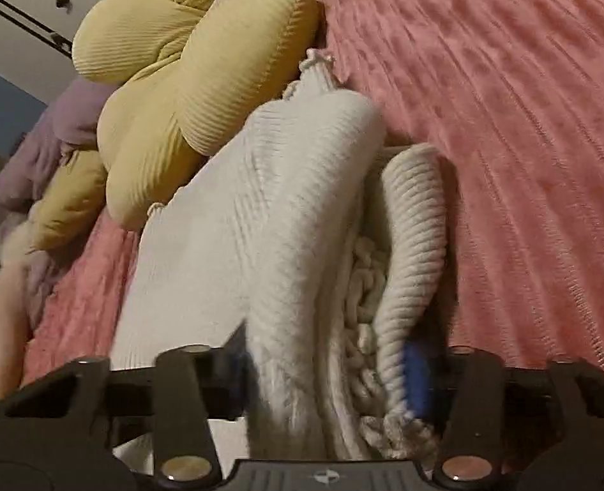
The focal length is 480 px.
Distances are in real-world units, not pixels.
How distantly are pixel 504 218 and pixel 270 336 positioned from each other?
0.078 m

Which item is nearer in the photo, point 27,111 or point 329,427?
point 329,427

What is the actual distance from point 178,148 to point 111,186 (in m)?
0.100

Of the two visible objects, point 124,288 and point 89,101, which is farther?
point 89,101

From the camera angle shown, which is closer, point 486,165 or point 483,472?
point 483,472

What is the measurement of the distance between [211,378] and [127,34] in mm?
591

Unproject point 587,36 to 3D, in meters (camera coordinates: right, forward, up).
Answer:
(0.096, 0.129, 0.070)

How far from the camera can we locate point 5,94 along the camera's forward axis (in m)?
2.186

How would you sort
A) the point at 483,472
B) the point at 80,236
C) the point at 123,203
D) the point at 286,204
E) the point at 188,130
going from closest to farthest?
1. the point at 483,472
2. the point at 286,204
3. the point at 188,130
4. the point at 123,203
5. the point at 80,236

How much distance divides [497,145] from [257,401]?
109 mm

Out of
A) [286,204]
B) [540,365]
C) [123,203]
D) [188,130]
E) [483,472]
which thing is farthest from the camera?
[123,203]

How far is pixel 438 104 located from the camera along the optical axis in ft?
0.574

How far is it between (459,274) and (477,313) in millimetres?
14

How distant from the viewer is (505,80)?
0.151 m

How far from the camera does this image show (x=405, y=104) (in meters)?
0.193

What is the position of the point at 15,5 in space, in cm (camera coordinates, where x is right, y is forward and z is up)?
(-146.7, 185.3, 117.1)

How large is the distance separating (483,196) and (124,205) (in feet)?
1.233

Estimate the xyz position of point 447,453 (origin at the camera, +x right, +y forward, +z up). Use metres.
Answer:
(0.020, 0.061, -0.030)

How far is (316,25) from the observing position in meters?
0.311

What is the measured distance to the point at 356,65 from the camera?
9.52 inches

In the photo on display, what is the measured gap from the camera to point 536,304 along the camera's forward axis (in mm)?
114

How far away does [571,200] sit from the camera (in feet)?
0.380

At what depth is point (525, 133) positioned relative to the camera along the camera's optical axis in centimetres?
13.6
